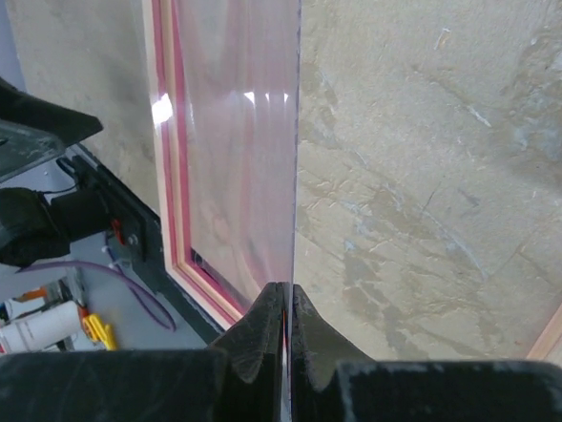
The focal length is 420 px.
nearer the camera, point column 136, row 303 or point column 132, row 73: point column 132, row 73
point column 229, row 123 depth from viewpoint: 12.1 in
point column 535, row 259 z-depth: 6.9 in
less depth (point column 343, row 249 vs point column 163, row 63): point column 343, row 249
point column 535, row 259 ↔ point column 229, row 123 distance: 8.5 in
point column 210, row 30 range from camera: 11.3 in
